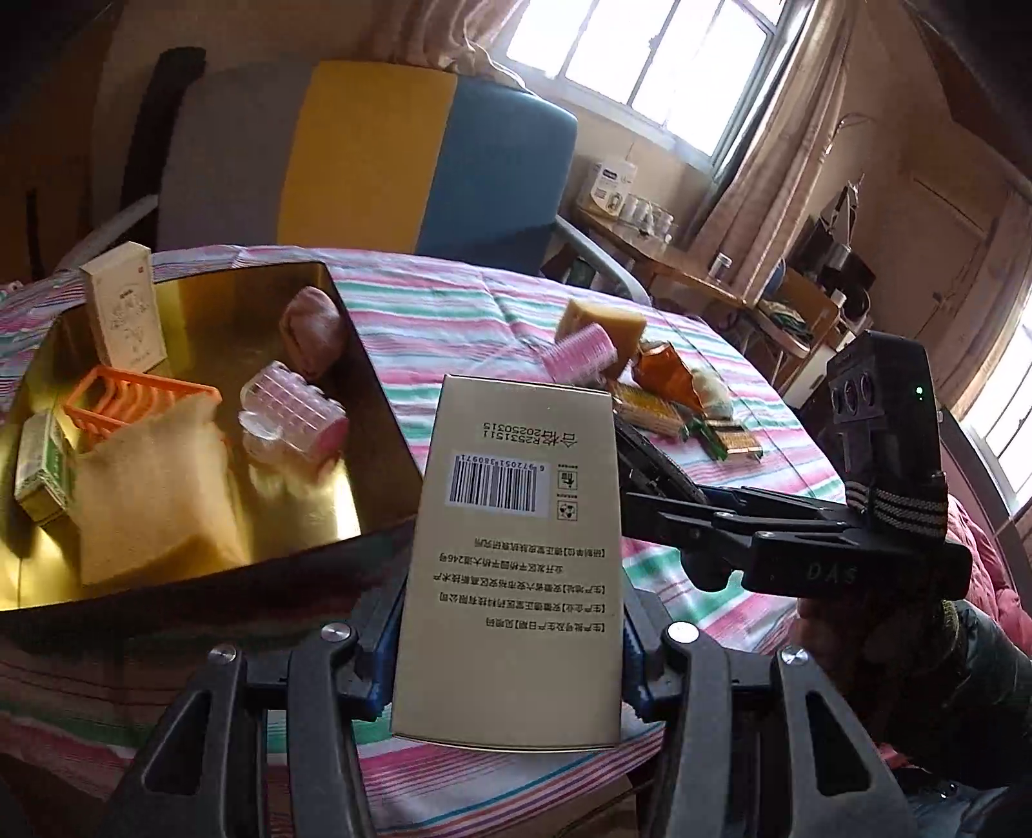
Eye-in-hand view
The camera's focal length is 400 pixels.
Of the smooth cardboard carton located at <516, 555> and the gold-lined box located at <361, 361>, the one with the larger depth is the gold-lined box.
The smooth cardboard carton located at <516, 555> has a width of 1.9 in.
